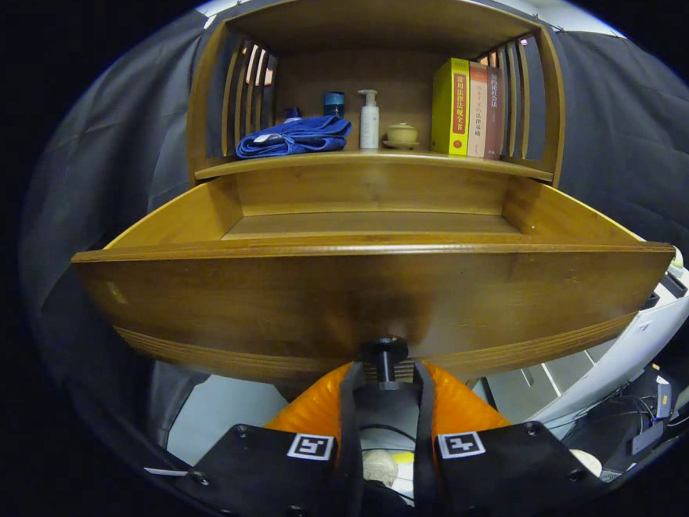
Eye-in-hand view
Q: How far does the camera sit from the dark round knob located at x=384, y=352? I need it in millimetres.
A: 135 millimetres.
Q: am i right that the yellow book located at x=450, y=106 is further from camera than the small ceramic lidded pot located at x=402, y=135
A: No.
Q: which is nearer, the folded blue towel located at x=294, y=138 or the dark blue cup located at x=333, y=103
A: The folded blue towel.
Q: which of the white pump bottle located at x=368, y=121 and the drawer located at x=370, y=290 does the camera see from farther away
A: The white pump bottle.
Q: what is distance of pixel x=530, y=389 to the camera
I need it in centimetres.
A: 46.3 centimetres.
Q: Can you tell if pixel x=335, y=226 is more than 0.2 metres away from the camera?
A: Yes.
